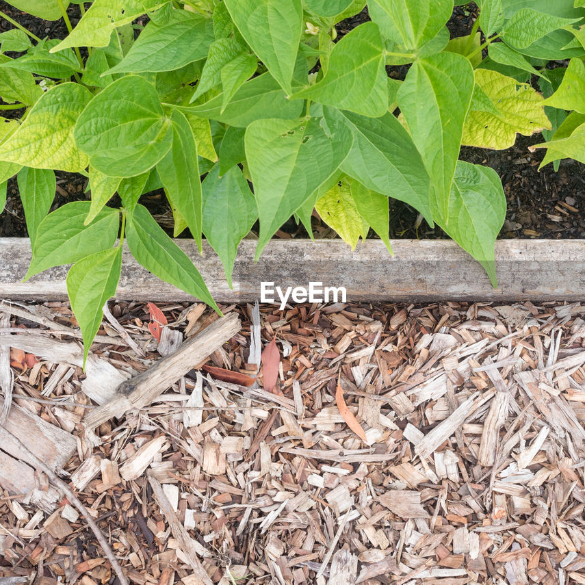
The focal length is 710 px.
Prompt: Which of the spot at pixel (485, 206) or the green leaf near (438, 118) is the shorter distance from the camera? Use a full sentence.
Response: Weighing the spot at pixel (485, 206) against the green leaf near (438, 118) for camera distance, the nearer is the green leaf near (438, 118).

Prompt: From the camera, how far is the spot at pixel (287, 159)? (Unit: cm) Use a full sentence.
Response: Seen from the camera, the spot at pixel (287, 159) lies at a depth of 51.1 cm.

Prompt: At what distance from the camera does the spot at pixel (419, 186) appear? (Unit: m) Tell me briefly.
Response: The spot at pixel (419, 186) sits 0.565 m from the camera.

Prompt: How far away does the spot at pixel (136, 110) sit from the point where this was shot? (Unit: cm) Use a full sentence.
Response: In camera coordinates, the spot at pixel (136, 110) has a depth of 53.1 cm.

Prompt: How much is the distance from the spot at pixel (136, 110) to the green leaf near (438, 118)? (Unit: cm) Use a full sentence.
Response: The direct distance between the spot at pixel (136, 110) and the green leaf near (438, 118) works out to 22.9 cm.

